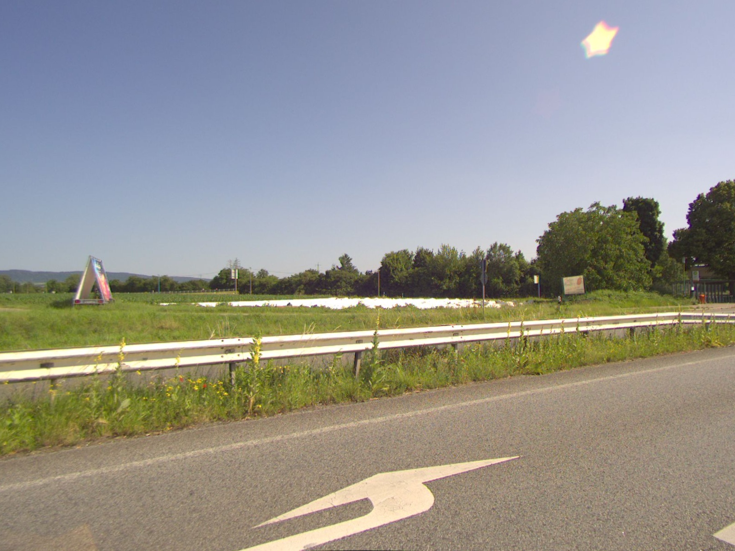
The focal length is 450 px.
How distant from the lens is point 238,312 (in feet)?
64.7

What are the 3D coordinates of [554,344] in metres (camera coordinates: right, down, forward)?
(3.82, 1.36, 9.26)

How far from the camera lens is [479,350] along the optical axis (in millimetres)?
8730

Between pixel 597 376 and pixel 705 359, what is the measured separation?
325cm

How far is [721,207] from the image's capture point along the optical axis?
175 ft

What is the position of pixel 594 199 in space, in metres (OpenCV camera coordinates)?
(23.95, -7.72, 47.80)

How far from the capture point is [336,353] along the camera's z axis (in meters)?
6.68

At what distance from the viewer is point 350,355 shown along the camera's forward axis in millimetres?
8049

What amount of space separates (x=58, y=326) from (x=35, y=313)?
1.23 meters

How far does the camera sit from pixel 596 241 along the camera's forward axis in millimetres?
46482

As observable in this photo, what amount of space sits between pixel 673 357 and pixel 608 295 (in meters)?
36.1

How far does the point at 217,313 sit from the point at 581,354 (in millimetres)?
14918

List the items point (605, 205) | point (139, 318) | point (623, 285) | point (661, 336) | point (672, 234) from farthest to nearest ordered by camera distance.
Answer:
point (672, 234), point (605, 205), point (623, 285), point (139, 318), point (661, 336)

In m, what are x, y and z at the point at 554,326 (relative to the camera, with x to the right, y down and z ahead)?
(3.94, 1.04, 9.54)

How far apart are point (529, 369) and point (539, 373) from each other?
45cm

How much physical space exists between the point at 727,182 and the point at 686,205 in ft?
17.9

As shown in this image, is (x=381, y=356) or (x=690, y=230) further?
(x=690, y=230)

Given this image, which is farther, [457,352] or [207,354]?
[457,352]

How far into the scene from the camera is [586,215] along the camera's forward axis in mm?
46394

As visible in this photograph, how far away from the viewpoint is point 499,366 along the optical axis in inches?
295

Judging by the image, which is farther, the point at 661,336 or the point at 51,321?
the point at 51,321

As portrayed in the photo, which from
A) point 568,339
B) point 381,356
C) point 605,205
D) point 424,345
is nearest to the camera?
point 381,356

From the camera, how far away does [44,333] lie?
1496cm
